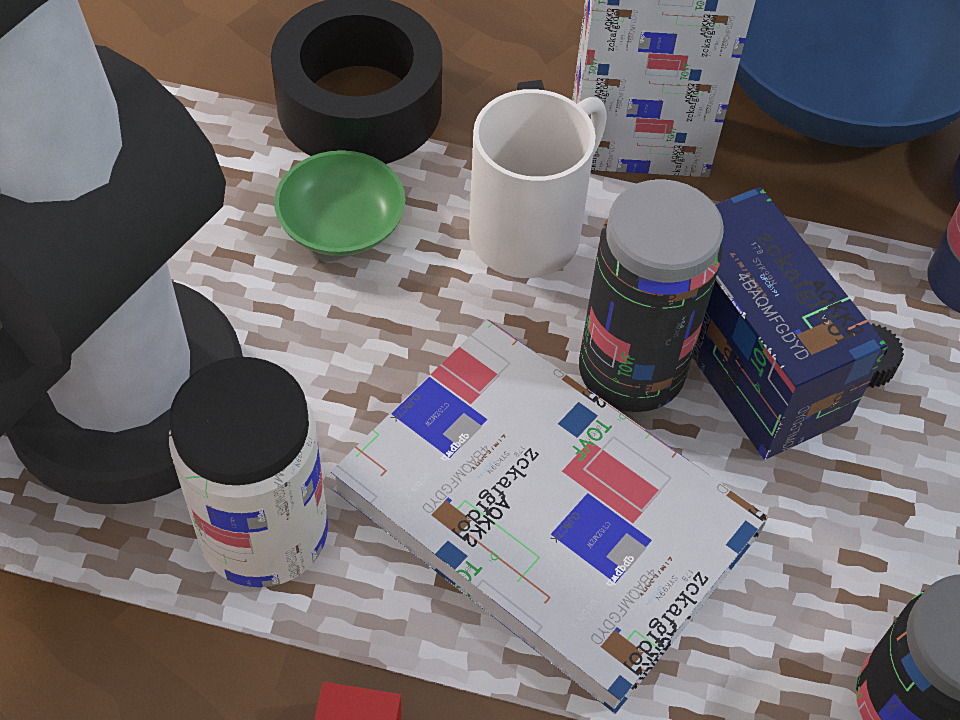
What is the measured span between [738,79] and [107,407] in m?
0.467

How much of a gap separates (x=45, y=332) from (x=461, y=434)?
0.254 metres

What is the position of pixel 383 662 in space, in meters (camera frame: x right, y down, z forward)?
(-0.052, 0.162, 0.738)

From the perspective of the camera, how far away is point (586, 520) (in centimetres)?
76.4

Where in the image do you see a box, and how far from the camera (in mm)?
[781, 332], 764 mm

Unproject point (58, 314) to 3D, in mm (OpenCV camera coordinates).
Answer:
(-190, -20, 619)

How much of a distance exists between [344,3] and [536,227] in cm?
23.3

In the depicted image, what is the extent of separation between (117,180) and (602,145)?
381 millimetres

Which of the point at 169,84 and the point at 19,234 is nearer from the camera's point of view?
the point at 19,234

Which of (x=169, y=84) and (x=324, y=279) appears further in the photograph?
(x=169, y=84)

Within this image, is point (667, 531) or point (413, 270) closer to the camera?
point (667, 531)

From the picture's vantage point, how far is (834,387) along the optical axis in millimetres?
774

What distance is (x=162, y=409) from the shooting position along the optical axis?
30.49 inches

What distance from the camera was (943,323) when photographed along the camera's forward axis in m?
0.874

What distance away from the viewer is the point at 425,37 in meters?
0.929

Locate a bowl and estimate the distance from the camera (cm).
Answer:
(339,202), 90.5 cm

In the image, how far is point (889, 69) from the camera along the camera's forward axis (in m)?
0.991

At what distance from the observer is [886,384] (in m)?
0.847

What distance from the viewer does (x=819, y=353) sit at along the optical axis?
0.758m
